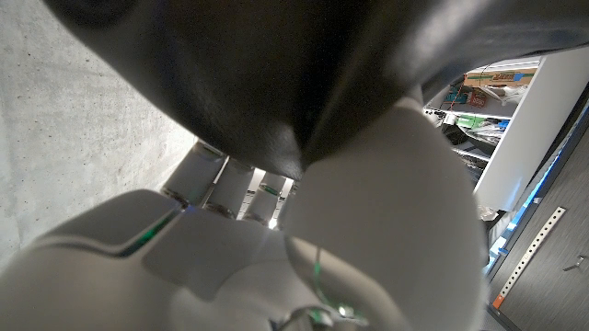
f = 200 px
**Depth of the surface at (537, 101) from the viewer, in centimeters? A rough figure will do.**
135 cm

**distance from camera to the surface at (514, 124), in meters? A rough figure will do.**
1.41 m

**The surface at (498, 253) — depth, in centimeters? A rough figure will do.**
172 cm

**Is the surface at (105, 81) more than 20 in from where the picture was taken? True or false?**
true

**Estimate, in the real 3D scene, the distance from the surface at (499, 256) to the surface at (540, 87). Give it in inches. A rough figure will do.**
48 in

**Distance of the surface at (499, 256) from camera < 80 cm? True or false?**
false

